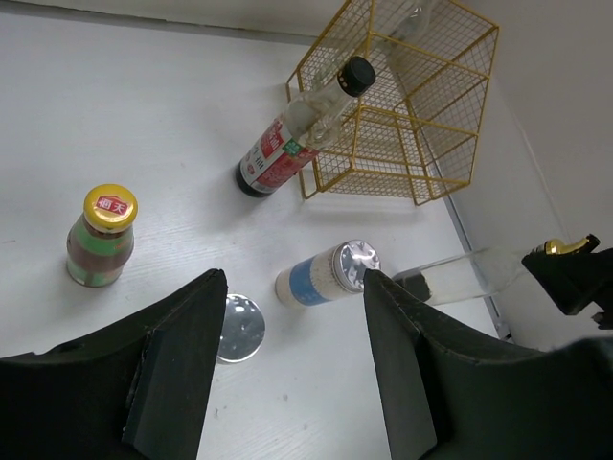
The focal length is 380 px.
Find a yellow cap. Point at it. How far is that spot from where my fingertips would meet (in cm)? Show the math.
Where the fingertips would meet: at (294, 276), depth ≈ 14.9 cm
Yellow cap: at (109, 206), depth ≈ 25.2 cm
Forward = object depth − fingertip depth = 25.2 − 14.9 = 10.3 cm
Right of the fingertips ≈ -12.9 cm
Down from the fingertips ≈ -3.6 cm
Distance = √(forward² + right² + down²) = √(10.3² + (-12.9)² + (-3.6)²) = 16.9 cm
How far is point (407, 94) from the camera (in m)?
0.795
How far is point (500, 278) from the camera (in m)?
0.450
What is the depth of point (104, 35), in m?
0.486
